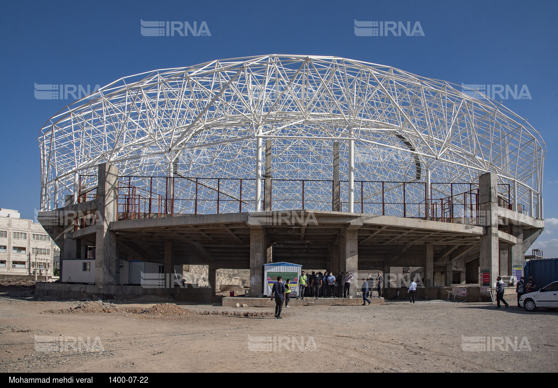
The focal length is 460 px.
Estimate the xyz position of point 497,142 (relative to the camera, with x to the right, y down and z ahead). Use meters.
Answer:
(17.43, -4.09, 36.97)

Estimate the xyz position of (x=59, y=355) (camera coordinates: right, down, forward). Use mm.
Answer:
(-4167, 3064, 8805)

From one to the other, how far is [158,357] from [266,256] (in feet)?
67.7

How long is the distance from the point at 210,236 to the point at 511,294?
17.7 meters

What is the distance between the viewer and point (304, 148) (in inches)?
1971

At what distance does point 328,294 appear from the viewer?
969 inches

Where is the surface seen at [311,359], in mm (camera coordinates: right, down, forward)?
(584, 2966, 8320)

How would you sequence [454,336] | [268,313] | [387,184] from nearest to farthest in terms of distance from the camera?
1. [454,336]
2. [268,313]
3. [387,184]

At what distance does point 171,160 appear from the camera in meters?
27.1

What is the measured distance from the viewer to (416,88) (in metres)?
28.6

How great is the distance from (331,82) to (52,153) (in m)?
22.9

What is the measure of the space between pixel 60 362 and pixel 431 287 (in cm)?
2555

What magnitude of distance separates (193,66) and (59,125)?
14.6 m

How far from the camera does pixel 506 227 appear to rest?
1325 inches

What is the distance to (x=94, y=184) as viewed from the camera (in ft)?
131

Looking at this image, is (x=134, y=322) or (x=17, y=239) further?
(x=17, y=239)

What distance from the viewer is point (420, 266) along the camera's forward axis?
35.2 meters

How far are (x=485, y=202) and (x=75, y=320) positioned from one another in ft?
72.3

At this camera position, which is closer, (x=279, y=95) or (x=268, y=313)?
(x=268, y=313)

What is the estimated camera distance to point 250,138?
24.6m

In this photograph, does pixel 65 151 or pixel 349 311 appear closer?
pixel 349 311

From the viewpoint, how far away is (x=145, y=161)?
40656mm

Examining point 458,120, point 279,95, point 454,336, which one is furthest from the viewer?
point 458,120
